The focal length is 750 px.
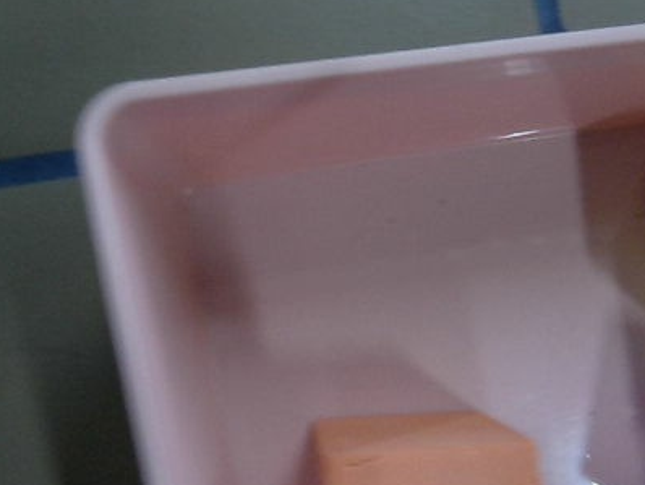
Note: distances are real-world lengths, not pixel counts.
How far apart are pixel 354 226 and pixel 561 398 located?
0.335ft

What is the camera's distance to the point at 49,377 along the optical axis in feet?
0.886

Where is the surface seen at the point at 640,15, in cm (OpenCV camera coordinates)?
(12.8, -9.1, 29.7)

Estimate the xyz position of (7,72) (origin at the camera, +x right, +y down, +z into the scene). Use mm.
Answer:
(-114, -61, 274)

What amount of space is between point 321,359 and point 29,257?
0.362 feet

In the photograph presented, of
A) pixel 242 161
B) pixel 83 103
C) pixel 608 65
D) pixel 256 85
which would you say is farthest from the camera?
pixel 83 103

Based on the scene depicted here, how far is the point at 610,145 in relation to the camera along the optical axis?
0.291 m

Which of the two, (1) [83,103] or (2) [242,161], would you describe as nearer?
(2) [242,161]

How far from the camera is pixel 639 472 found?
284 millimetres

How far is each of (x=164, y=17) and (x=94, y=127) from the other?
11.3 cm

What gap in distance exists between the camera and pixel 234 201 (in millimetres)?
277

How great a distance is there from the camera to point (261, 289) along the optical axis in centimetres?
27.7

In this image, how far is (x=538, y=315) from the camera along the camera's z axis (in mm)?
286

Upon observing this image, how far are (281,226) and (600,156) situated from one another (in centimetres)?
12.7

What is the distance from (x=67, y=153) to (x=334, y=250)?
0.338 ft

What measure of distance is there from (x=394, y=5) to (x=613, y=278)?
0.443 feet

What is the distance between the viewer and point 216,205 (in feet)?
0.908

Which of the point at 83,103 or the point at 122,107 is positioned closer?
the point at 122,107

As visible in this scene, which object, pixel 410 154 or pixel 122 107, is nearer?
pixel 122 107

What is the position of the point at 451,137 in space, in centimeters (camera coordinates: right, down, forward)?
(4.6, -3.7, 26.5)

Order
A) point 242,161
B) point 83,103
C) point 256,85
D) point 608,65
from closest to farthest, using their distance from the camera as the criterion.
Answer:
point 256,85 → point 608,65 → point 242,161 → point 83,103

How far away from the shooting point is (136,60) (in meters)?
0.279

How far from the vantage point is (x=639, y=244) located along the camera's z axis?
0.289 meters
